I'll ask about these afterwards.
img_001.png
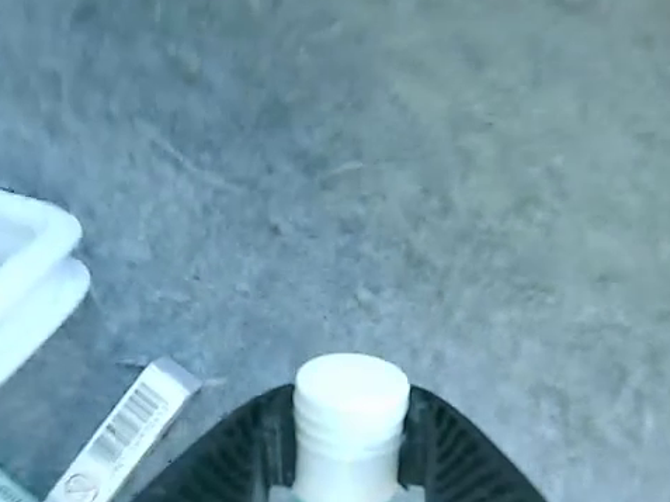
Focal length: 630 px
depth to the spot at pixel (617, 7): 20.2 centimeters.
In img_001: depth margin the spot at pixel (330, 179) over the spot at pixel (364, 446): 9.5 centimeters.
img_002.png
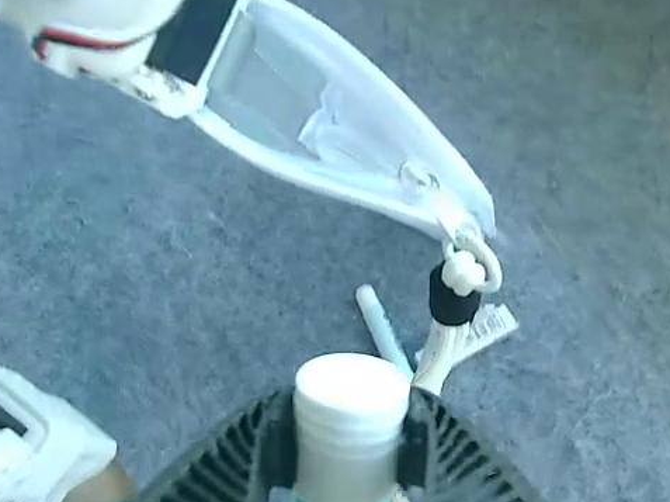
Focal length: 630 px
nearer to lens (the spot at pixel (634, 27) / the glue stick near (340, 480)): The glue stick near (340, 480).
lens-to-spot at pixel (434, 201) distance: 19.0 centimeters.
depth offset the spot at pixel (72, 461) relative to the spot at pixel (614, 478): -6.9 centimeters.
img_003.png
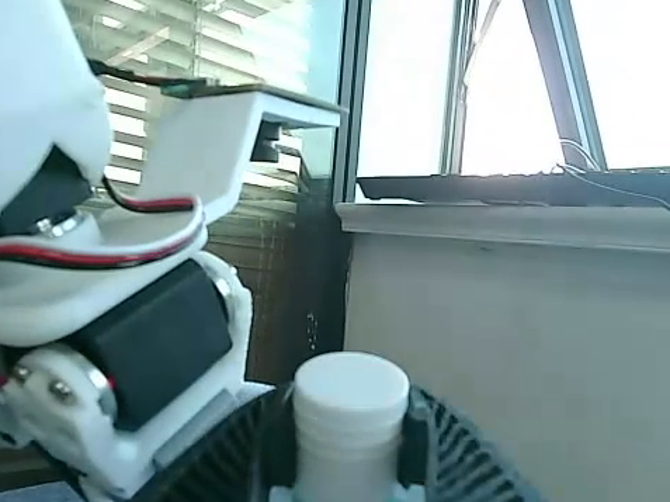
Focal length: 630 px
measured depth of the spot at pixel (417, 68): 79.4 centimeters.
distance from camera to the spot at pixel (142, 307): 13.0 centimeters.
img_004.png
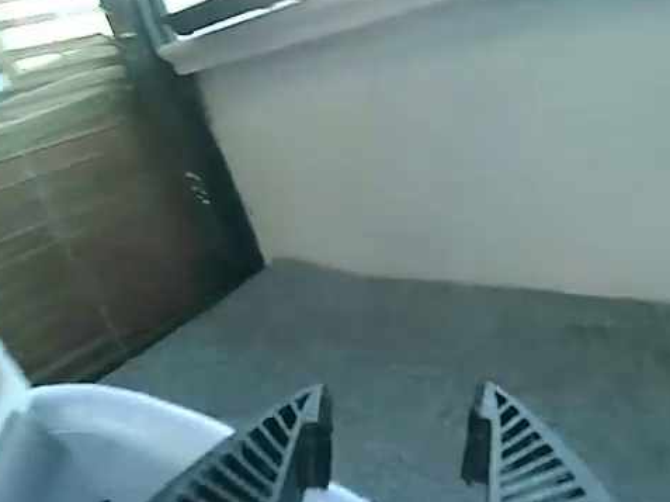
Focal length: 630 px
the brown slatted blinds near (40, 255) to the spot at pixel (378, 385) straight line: 38.0 centimeters.
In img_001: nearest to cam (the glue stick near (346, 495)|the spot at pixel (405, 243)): The glue stick near (346, 495).
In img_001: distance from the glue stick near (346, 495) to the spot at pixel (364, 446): 1.1 centimeters.
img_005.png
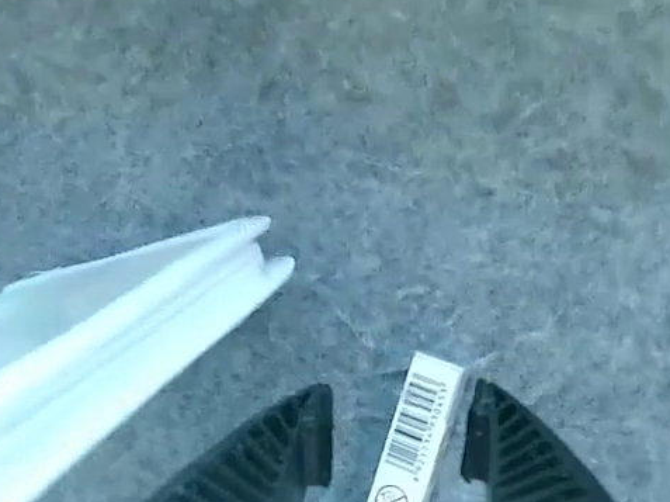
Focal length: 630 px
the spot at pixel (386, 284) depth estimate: 20.7 centimeters.
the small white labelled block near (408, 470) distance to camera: 17.9 centimeters.
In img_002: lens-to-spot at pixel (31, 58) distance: 43.8 centimeters.
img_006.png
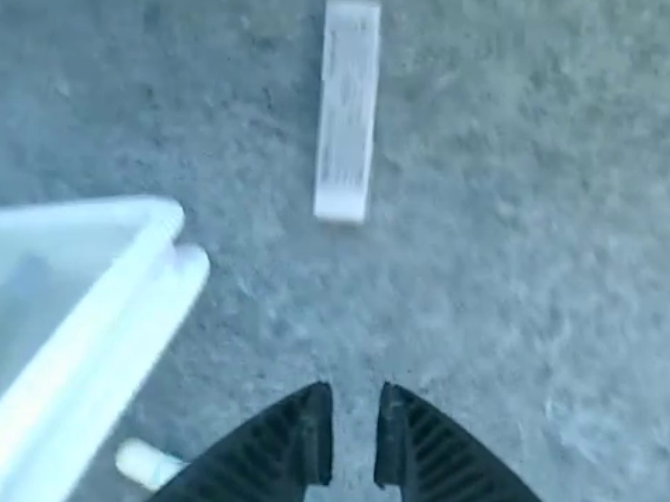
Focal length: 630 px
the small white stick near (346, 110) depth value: 20.1 centimeters.
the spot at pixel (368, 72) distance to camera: 19.9 centimeters.
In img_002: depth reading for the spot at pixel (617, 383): 34.9 centimeters.
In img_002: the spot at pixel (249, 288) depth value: 37.3 centimeters.
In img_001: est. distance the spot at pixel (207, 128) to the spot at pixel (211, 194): 2.1 centimeters.
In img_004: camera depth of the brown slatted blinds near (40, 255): 64.3 centimeters.
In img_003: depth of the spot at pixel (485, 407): 54.7 centimeters.
